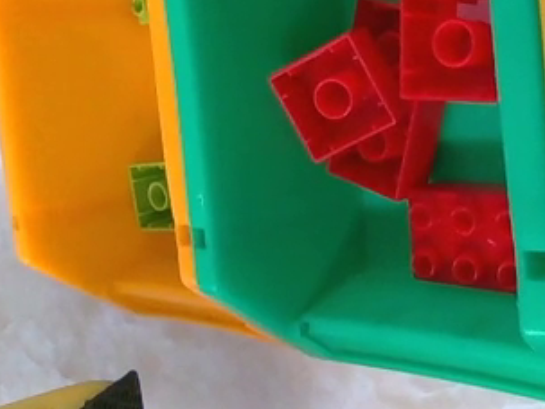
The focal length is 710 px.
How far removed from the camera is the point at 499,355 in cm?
20.1

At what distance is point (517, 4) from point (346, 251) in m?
0.144

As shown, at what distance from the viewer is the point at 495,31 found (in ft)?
0.476

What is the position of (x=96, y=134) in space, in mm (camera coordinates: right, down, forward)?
(-79, -32, 332)

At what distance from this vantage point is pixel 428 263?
235 millimetres

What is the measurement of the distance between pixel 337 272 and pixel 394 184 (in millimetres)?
45

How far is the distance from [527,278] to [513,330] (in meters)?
0.058

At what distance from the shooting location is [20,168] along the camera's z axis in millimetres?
311

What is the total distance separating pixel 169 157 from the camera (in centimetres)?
23.3

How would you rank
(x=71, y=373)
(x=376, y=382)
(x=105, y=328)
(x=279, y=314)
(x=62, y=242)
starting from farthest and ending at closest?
(x=71, y=373) → (x=105, y=328) → (x=62, y=242) → (x=376, y=382) → (x=279, y=314)

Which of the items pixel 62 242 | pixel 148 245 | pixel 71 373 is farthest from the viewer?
pixel 71 373

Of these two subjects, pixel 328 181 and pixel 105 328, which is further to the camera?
pixel 105 328

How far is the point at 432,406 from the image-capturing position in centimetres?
27.9

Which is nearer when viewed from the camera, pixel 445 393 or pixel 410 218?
pixel 410 218

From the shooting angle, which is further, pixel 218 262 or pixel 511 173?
pixel 218 262

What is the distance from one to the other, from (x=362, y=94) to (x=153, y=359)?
242 mm

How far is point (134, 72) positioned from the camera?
34.3 cm

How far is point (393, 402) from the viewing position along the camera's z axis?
0.293m

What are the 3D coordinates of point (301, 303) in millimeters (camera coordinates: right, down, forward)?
(11, 34, 253)

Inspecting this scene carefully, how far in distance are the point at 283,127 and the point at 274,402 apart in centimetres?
15.7

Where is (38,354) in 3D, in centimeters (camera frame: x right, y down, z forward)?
(-15.3, 9.8, 50.5)

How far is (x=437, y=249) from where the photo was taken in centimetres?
23.3

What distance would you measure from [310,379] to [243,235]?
0.118 meters
